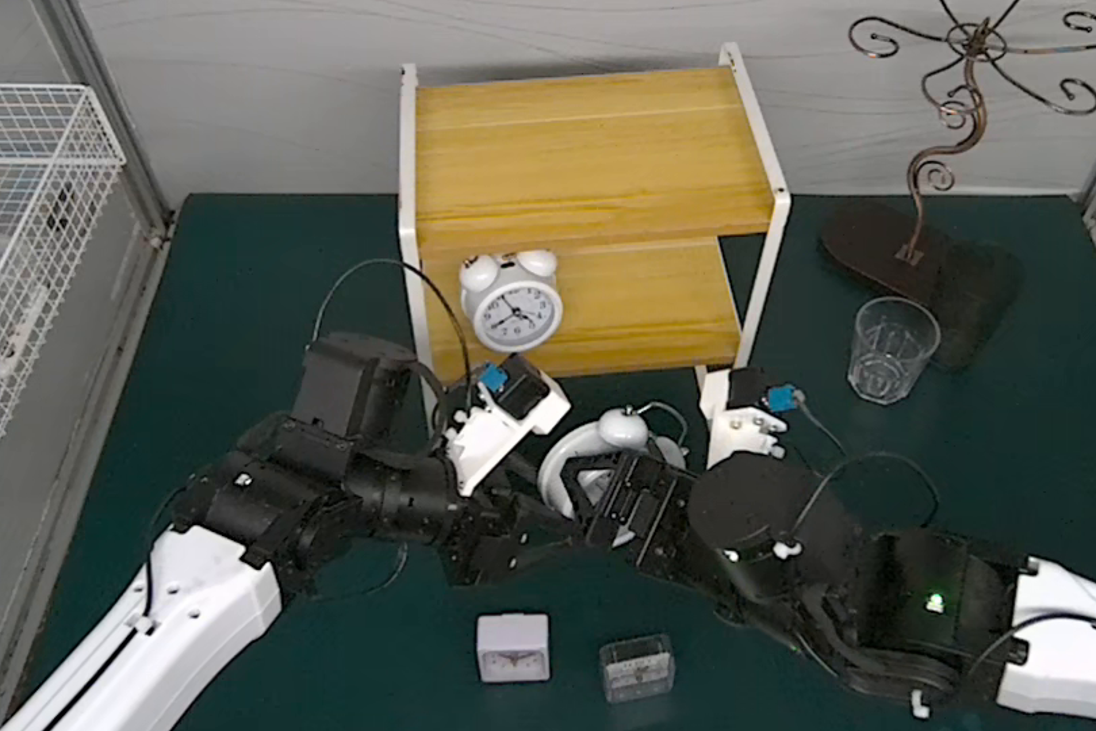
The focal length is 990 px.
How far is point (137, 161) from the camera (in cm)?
117.3
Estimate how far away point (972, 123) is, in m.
1.00
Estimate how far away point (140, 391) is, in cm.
106.3
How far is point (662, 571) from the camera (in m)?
0.61
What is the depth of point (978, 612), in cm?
49.3
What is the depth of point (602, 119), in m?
0.84
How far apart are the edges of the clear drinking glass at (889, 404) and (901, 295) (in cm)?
11.5
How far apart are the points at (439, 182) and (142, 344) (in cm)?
50.2
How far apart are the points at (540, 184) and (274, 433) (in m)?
0.30
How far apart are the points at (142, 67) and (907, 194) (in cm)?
86.3
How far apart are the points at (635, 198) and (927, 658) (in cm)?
41.0
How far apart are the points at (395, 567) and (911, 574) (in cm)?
33.8
